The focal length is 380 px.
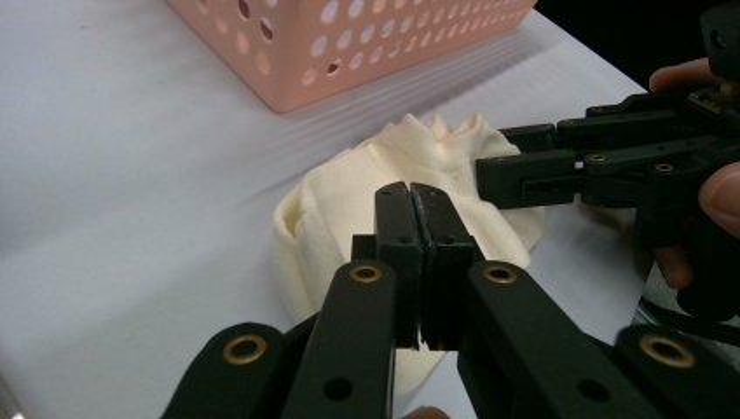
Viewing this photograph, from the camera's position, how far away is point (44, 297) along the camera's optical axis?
0.358ft

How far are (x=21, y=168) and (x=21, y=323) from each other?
0.180 ft

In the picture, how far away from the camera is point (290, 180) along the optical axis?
16.2 centimetres

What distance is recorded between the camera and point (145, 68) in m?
0.168

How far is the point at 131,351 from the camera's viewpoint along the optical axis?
109 millimetres

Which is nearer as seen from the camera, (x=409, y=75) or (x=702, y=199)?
(x=702, y=199)

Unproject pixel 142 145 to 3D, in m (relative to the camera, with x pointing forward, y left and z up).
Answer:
(0.147, 0.089, 0.025)

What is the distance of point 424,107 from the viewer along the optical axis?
22.3cm

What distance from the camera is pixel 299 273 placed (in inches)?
4.64

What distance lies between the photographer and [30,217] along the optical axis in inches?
4.71

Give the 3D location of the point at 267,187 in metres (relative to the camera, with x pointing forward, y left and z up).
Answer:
(0.156, 0.042, 0.009)

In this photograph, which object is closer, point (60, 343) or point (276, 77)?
point (60, 343)

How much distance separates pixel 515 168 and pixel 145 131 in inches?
6.07

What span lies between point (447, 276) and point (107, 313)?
0.103m

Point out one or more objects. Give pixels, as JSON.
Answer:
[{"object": "sock", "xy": [349, 201]}]

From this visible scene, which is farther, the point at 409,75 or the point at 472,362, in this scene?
the point at 409,75

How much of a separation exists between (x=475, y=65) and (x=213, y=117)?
18.9cm

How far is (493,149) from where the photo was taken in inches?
6.99
